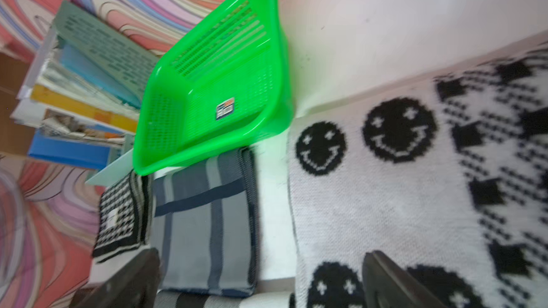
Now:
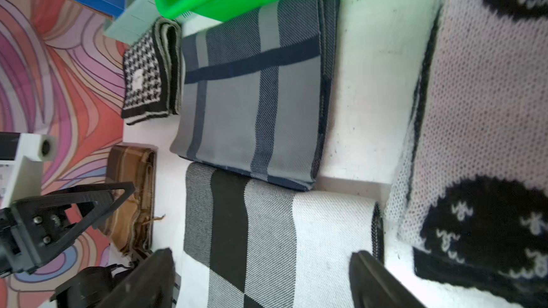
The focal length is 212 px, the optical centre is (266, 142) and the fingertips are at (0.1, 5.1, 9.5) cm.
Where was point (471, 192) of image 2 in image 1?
[323, 273]
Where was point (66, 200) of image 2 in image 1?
out of view
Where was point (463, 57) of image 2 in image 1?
[301, 194]
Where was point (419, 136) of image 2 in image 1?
[297, 241]
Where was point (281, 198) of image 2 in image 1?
out of view
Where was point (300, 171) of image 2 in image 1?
[241, 279]
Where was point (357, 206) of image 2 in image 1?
[280, 300]
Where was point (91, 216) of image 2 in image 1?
out of view
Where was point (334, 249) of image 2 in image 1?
out of view
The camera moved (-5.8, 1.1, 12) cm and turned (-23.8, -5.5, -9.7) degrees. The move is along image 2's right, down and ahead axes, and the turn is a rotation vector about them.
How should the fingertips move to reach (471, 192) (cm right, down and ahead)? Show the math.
Match in image 1: (323, 273)
Lens distortion: small
Without the rotation = (323, 273) rotated by (23.8, 5.5, 9.7) degrees = (322, 181)
Parallax in x = 322 - 471 = -149 px
Pixels from centre = 322 - 266 = 56 px
Depth = (focal length * move right - pixels from centre * move ahead) / parallax = (212 * (-5.8) - 56 * 12) / (-149) = (-1229.6 - 672) / (-149) = -1901.6 / (-149) = 12.8 cm
Right of the camera: about 12.5 cm
Down from the camera: about 2.8 cm
Offset = (right, down, depth) - fingertips = (12.5, 2.8, 12.8) - (0.1, 5.1, 9.5) = (12.4, -2.3, 3.3) cm
Would the fingertips close on that exact spot? no
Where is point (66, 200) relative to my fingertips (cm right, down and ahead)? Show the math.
Match in image 1: out of view, so can't triangulate
Depth: about 23.8 cm
Right of the camera: about -22.5 cm
Down from the camera: about 6.1 cm
Offset = (right, down, depth) - fingertips = (-22.5, 6.1, 23.8) - (0.1, 5.1, 9.5) = (-22.6, 1.0, 14.3) cm
Would the fingertips close on that exact spot? no
